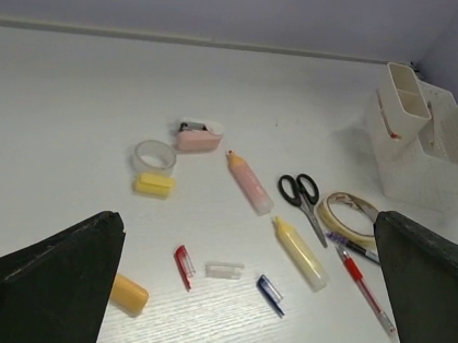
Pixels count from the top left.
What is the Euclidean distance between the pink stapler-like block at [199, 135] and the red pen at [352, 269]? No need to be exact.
about 0.26 meters

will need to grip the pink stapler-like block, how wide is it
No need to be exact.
about 0.06 meters

